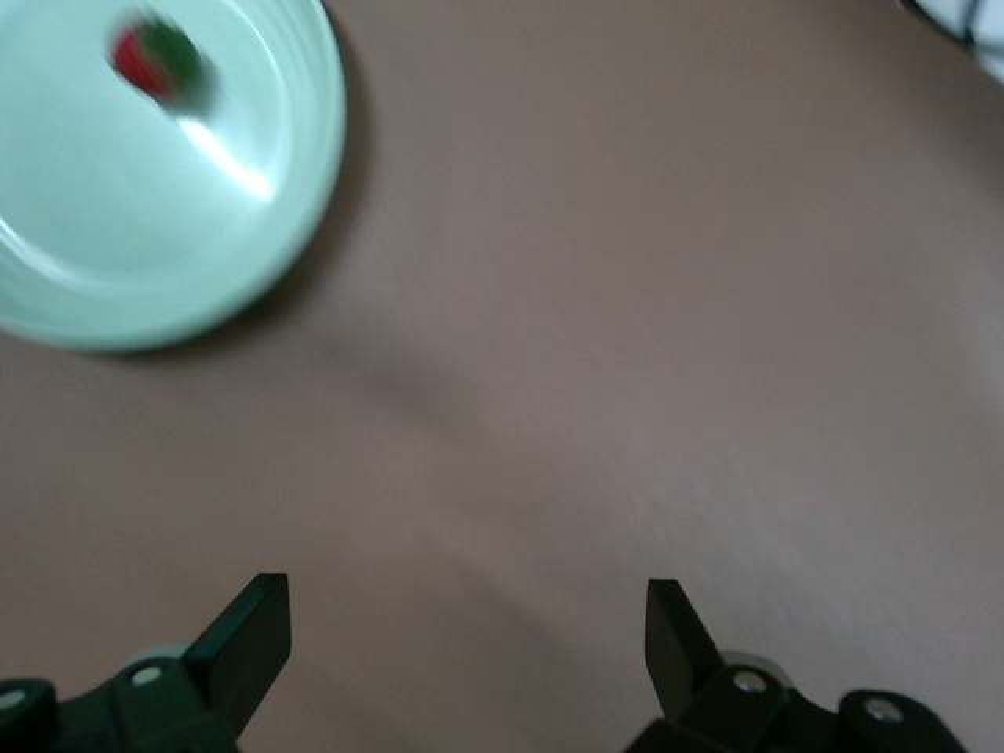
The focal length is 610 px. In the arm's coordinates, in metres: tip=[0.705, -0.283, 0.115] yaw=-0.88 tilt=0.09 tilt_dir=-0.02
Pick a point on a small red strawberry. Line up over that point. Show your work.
Small red strawberry: pixel (154, 55)
Going straight down, the gripper lands at: (470, 514)
Error right in the image ≈ -0.121 m
Error up in the image ≈ 0.194 m
Image right, in the arm's axes = (cos(yaw), sin(yaw)) = (cos(-0.88), sin(-0.88)) = (0.637, -0.771)
Image up, in the arm's axes = (-sin(yaw), cos(yaw)) = (0.771, 0.637)
Move = error right × image right + error up × image up = -0.121 × (0.637, -0.771) + 0.194 × (0.771, 0.637) = (0.072, 0.217) m
Target = tip + move = (0.705, -0.283) + (0.072, 0.217) = (0.777, -0.066) m
Distance to move = √(0.072² + 0.217²) = 0.229 m
Lined up before the move (within 0.02 m)? 0.229 ≥ 0.02, so no
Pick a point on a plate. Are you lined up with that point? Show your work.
Plate: pixel (151, 218)
Going straight down, the gripper lands at: (470, 514)
Error right in the image ≈ -0.135 m
Error up in the image ≈ 0.135 m
Image right, in the arm's axes = (cos(yaw), sin(yaw)) = (cos(-0.88), sin(-0.88)) = (0.637, -0.771)
Image up, in the arm's axes = (-sin(yaw), cos(yaw)) = (0.771, 0.637)
Move = error right × image right + error up × image up = -0.135 × (0.637, -0.771) + 0.135 × (0.771, 0.637) = (0.018, 0.190) m
Target = tip + move = (0.705, -0.283) + (0.018, 0.190) = (0.723, -0.093) m
Distance to move = √(0.018² + 0.190²) = 0.191 m
Lined up (within 0.02 m)? 0.191 ≥ 0.02, so no
